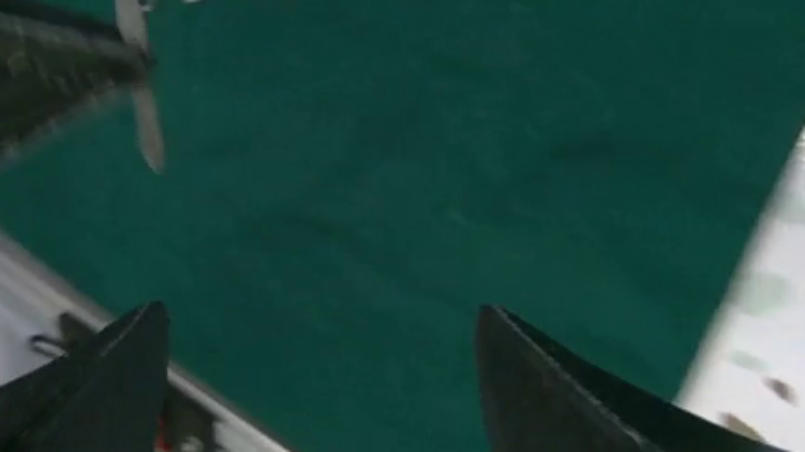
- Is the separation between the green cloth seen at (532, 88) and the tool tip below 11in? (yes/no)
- yes
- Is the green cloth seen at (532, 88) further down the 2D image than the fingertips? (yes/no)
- no
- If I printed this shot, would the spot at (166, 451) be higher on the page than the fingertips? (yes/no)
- no
